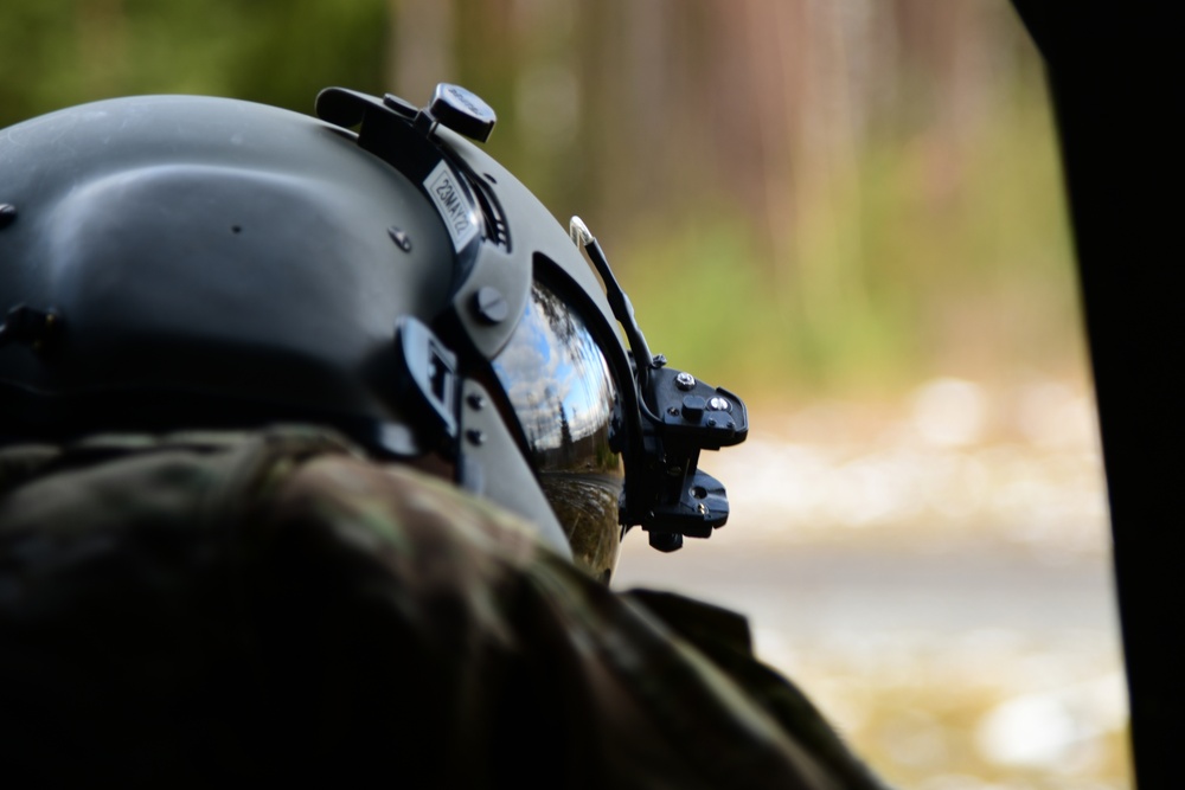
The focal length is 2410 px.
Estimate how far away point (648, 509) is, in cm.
109.1
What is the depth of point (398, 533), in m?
0.715
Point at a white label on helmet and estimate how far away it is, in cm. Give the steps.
Pixel: (452, 205)
Edges: (435, 167), (468, 242)
Size in the image = sqrt((468 - 435)^2 + (242 - 167)^2) = 82 px
Real size: about 3.3 cm
Depth = focal length * real size / size in the image = 2410 * 3.3 / 82 = 97.0 cm
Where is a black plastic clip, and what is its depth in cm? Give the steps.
Pixel: (429, 381)
Edges: (410, 316), (449, 454)
Size in the image = sqrt((449 - 410)^2 + (454 - 316)^2) = 143 px
Real size: about 5.3 cm
Depth = focal length * real size / size in the image = 2410 * 5.3 / 143 = 89.3 cm
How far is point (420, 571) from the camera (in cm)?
71.3
